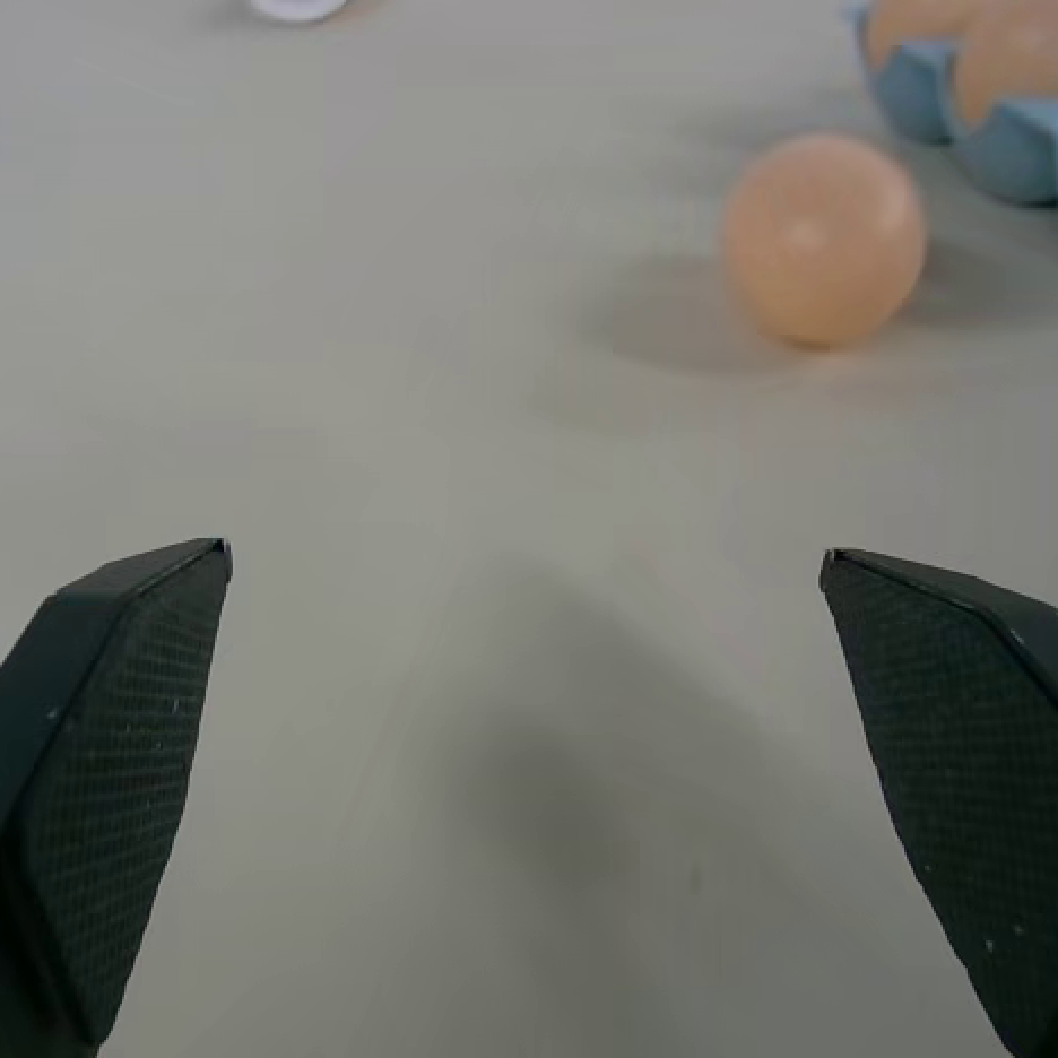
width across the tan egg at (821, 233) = 0.038 metres.
